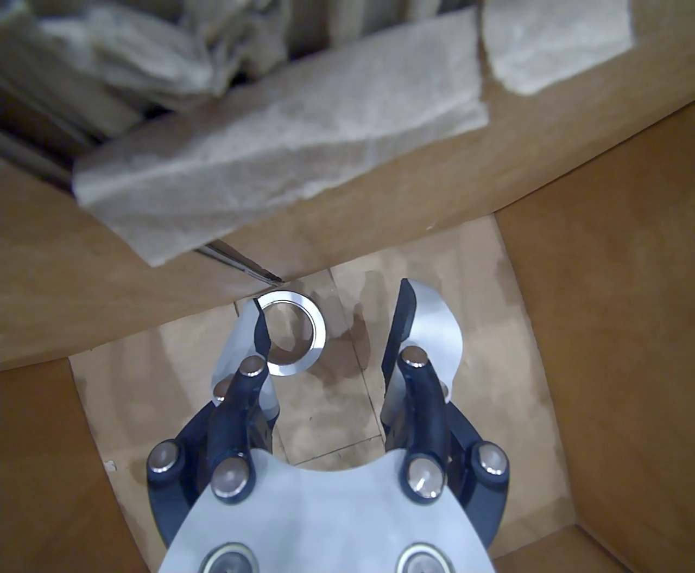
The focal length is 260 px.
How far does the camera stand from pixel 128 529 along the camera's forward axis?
0.153m

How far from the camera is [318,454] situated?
160 millimetres

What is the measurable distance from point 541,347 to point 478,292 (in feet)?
0.172

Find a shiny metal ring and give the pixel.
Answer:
[317, 329]

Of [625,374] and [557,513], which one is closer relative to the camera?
[625,374]

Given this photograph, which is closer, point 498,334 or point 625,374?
point 625,374

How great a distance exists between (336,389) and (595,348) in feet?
0.461

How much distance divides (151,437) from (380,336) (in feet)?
0.496

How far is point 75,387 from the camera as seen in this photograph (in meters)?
0.152

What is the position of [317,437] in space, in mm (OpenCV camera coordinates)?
(-16, 90, 161)

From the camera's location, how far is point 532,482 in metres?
0.166

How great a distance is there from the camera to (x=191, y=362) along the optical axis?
15.8cm

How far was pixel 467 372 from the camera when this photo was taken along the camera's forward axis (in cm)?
16.5

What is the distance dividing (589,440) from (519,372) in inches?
2.00

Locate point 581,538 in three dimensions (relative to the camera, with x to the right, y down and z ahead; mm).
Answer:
(156, 163, 157)

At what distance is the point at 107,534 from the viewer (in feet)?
0.456

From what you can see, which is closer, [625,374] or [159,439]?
[625,374]

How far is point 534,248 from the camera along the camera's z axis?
0.494ft
